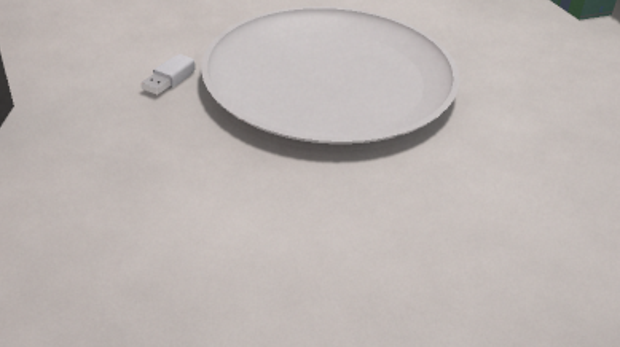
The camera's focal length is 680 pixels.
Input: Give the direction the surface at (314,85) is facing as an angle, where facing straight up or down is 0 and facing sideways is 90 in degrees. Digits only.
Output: 0
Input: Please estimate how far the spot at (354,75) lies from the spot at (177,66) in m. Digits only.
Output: 0.107
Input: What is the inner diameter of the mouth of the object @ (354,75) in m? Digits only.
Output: 0.146
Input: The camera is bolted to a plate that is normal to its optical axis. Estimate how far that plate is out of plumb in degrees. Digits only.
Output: 40
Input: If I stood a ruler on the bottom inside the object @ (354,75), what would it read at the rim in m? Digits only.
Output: 0.010
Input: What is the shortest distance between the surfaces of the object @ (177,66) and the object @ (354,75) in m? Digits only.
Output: 0.007
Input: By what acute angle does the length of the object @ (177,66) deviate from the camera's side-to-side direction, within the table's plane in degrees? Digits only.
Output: 61
